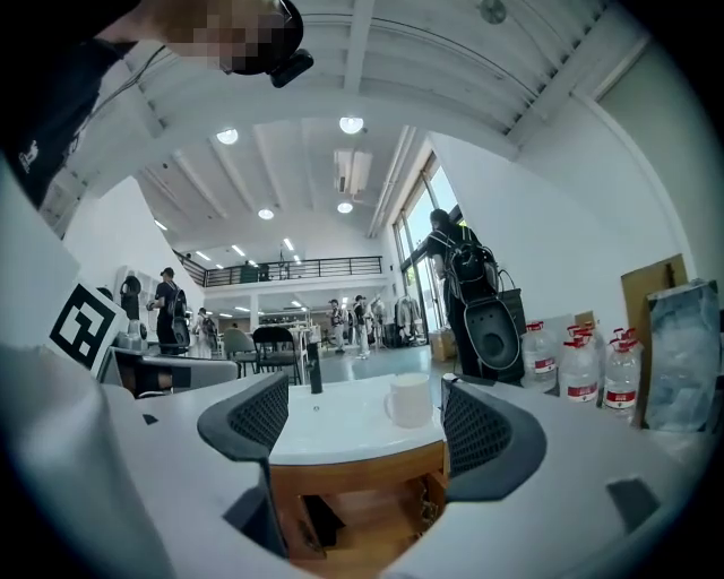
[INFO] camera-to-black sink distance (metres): can't see any black sink
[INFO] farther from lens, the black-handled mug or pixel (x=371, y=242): not in the image
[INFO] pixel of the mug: (x=410, y=398)
